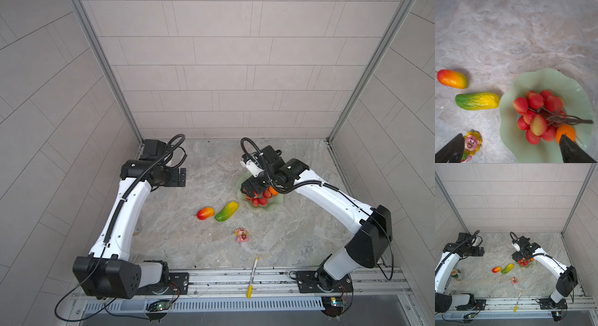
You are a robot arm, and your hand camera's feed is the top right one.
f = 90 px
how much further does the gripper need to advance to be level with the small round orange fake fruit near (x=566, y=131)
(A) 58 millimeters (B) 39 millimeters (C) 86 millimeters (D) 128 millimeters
C

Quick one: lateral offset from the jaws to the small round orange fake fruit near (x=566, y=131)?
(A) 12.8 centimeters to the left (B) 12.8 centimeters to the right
B

